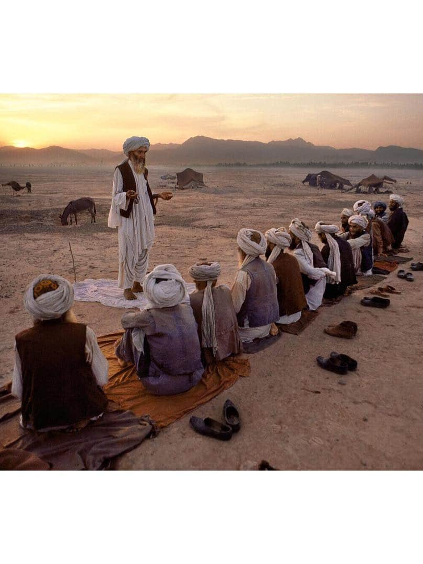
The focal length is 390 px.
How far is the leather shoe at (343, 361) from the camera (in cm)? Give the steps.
Opposite edges: (332, 352), (356, 370)
Actual size across the view ≈ 29.8 cm
Size in the image = √((356 - 332)² + (370 - 352)²) = 30 px
Distance from the camera = focal length · actual size / size in the image = 390 · 29.8 / 30 = 387.4 cm
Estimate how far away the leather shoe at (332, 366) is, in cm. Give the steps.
Opposite edges: (316, 359), (348, 370)
Actual size across the view ≈ 32.9 cm
Size in the image = √((348 - 316)² + (370 - 359)²) = 34 px
Distance from the camera = focal length · actual size / size in the image = 390 · 32.9 / 34 = 377.4 cm
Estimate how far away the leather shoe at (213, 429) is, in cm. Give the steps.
Opposite edges: (188, 421), (233, 433)
Actual size across the view ≈ 34.3 cm
Size in the image = √((233 - 188)² + (433 - 421)²) = 47 px
Distance from the camera = focal length · actual size / size in the image = 390 · 34.3 / 47 = 284.6 cm
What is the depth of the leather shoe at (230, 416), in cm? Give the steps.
Opposite edges: (227, 399), (236, 432)
Actual size across the view ≈ 27.2 cm
Size in the image = √((236 - 227)² + (432 - 399)²) = 34 px
Distance from the camera = focal length · actual size / size in the image = 390 · 27.2 / 34 = 312.0 cm
